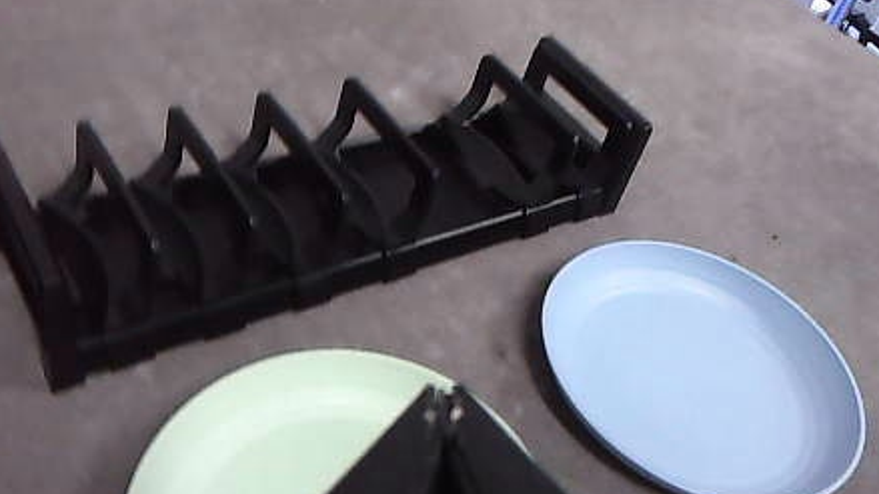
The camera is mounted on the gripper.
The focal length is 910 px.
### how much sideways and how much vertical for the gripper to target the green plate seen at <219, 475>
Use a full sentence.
Before approaching the green plate seen at <219, 475>, the arm must first move 10.8cm to the left and 19.0cm down.

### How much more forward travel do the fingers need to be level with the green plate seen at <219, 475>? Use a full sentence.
The forward distance from the fingertips along the gripper's axis to the green plate seen at <219, 475> is 25.4cm.

